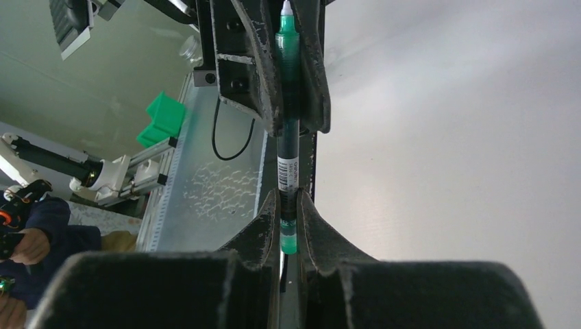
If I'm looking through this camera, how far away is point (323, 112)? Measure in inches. 4.1 inches.
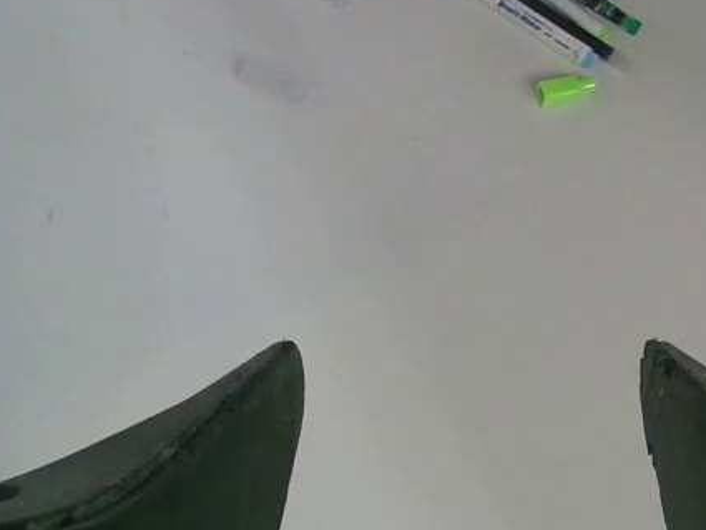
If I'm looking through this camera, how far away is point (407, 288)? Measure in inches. 15.7 inches.
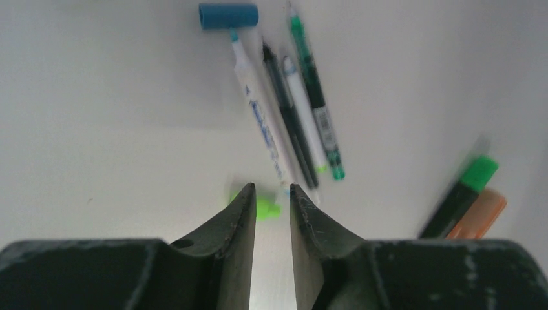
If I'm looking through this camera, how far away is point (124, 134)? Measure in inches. 5.8 inches.
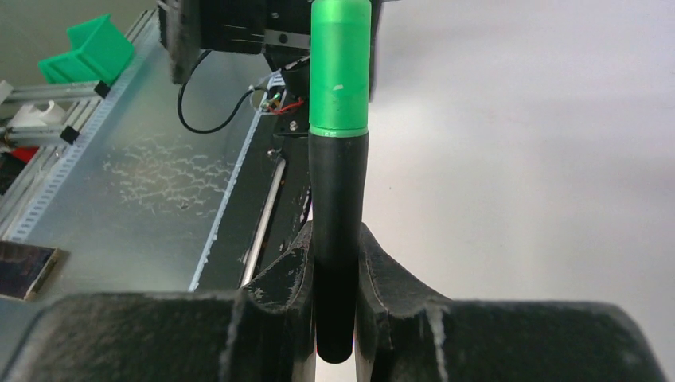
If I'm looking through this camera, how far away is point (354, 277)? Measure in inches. 4.1 inches.
